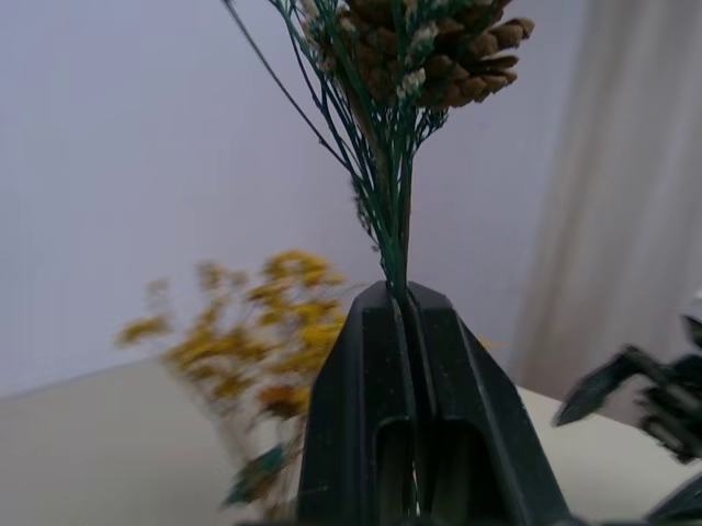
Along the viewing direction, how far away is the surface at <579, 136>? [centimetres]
113.1
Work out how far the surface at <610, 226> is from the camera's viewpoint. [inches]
44.5
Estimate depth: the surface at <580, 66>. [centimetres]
109.3
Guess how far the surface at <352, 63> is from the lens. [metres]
0.093
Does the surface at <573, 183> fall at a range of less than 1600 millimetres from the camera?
Yep.
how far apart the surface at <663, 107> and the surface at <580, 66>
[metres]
0.221
